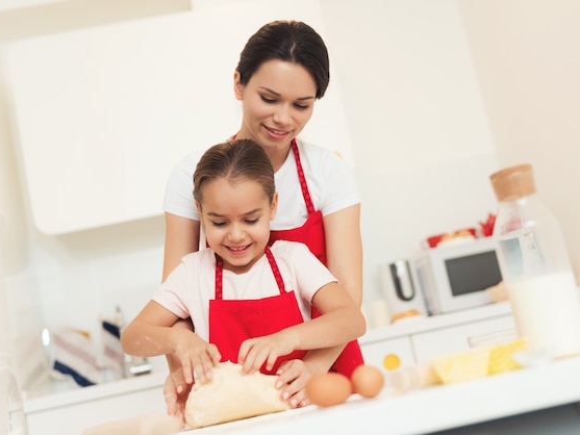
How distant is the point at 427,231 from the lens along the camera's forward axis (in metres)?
2.86

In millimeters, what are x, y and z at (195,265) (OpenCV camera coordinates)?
(-167, 85, 1312)

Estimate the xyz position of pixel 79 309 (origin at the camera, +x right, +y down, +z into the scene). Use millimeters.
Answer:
(-772, 338, 2728)

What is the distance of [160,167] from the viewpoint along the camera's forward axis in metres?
2.50

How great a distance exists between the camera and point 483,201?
288 cm

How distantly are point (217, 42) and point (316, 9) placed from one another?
366mm

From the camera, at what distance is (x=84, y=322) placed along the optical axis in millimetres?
2719

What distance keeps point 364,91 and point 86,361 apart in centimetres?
146

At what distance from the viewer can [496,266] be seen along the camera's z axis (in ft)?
8.28

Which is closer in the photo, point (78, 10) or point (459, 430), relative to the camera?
point (459, 430)

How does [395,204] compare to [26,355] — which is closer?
[26,355]

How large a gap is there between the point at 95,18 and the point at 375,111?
1134 millimetres

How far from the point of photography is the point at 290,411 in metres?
0.81

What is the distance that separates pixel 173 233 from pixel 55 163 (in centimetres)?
121

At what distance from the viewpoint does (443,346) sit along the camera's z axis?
89.1 inches

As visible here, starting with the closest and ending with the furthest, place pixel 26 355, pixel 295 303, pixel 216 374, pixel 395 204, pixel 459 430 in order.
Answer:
1. pixel 459 430
2. pixel 216 374
3. pixel 295 303
4. pixel 26 355
5. pixel 395 204

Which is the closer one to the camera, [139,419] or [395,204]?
[139,419]

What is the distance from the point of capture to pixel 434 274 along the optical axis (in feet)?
8.15

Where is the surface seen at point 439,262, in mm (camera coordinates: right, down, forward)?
(500, 151, 2497)

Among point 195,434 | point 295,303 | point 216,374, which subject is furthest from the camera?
point 295,303

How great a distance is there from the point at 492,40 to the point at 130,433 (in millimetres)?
2317

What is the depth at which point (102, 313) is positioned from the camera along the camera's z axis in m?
2.72

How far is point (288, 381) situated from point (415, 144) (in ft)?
6.78
